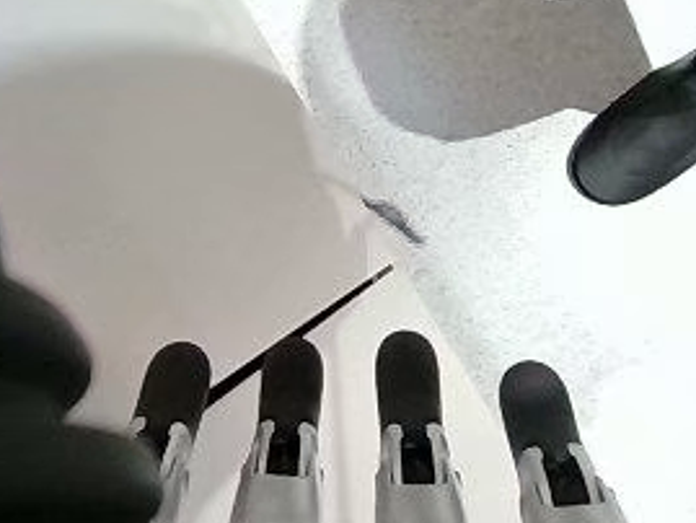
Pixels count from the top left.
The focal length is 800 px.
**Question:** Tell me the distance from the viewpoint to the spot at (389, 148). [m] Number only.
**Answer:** 0.579

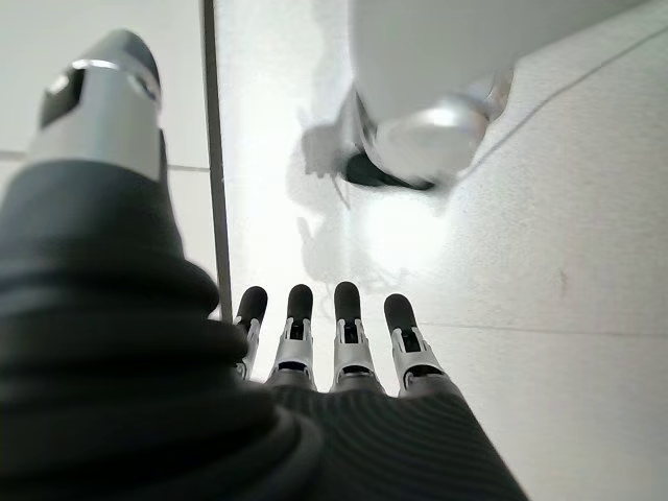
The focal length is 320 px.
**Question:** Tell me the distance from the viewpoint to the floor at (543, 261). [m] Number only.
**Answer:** 0.584

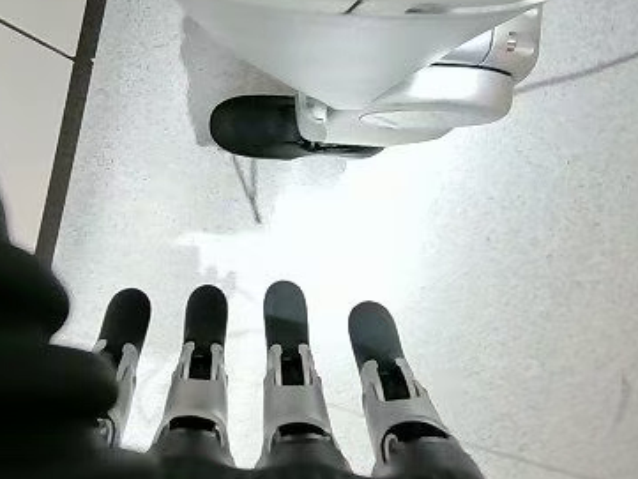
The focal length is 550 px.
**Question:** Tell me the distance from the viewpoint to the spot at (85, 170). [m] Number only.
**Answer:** 0.557

